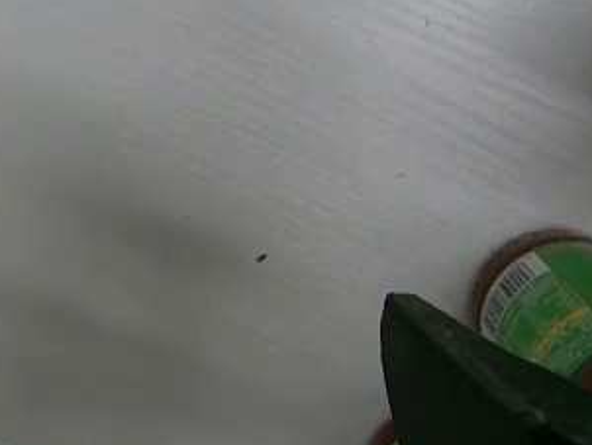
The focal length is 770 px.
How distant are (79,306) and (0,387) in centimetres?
4.8

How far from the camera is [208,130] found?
0.261 meters

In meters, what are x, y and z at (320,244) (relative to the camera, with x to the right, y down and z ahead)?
(0.008, 0.008, 0.274)

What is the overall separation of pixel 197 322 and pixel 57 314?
52mm

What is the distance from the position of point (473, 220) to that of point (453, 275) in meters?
0.021

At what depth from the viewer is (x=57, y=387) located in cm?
28.6

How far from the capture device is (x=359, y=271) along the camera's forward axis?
0.911 feet

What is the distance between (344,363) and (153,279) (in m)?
0.076

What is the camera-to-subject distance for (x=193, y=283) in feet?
0.906

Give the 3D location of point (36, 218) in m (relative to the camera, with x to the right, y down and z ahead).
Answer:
(-0.093, -0.001, 0.267)

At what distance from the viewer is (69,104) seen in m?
0.256

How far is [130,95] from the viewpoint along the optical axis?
25.6 cm

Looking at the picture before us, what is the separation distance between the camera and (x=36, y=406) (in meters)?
0.288

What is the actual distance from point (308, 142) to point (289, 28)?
0.038 meters

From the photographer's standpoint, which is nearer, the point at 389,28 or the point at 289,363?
the point at 389,28

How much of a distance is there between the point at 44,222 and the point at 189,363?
0.075 m

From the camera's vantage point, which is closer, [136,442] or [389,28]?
[389,28]

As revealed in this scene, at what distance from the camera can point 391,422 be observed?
296mm

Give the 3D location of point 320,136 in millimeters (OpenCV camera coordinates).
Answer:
(8, -29, 263)

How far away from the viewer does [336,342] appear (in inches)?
11.23

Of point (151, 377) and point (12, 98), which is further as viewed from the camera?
point (151, 377)
